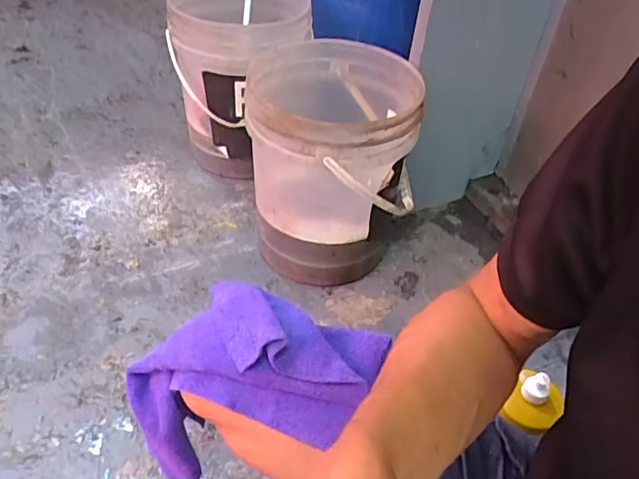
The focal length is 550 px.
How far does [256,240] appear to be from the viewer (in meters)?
1.136

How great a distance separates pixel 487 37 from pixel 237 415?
905mm

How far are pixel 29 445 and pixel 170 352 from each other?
1.440ft

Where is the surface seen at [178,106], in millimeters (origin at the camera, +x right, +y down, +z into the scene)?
(-379, -357, 1484)

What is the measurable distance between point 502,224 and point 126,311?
78.7 cm

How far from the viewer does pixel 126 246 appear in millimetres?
1107

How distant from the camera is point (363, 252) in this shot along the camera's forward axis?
41.46 inches

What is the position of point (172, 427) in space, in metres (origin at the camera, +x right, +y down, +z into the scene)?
(-0.147, 0.188, 0.554)

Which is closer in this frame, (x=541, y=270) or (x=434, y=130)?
(x=541, y=270)

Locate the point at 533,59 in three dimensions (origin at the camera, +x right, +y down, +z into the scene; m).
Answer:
(0.464, -0.391, 1.193)

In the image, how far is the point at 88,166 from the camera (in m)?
1.285

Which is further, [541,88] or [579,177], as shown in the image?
[541,88]

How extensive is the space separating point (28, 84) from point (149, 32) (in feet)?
1.212

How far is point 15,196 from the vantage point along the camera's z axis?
3.930 ft

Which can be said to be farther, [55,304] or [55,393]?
[55,304]

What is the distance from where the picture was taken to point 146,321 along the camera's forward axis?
3.212 ft

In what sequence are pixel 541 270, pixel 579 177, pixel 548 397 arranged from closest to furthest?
pixel 579 177 → pixel 541 270 → pixel 548 397

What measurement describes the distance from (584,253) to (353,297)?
2.569 feet

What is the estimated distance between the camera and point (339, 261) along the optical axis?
3.362 feet

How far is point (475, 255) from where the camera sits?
116.9cm

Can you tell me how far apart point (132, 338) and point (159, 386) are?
44.1 centimetres

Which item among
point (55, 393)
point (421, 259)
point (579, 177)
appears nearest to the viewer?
point (579, 177)

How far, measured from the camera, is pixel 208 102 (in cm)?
112.3
